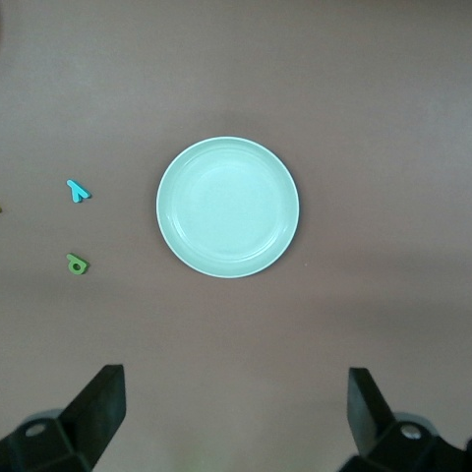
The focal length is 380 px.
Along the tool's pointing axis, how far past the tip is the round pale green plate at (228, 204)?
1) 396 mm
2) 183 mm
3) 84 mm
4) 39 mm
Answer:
1
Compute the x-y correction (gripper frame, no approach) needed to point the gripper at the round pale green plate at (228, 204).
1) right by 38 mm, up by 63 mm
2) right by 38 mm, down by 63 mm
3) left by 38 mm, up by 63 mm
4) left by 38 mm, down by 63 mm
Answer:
3
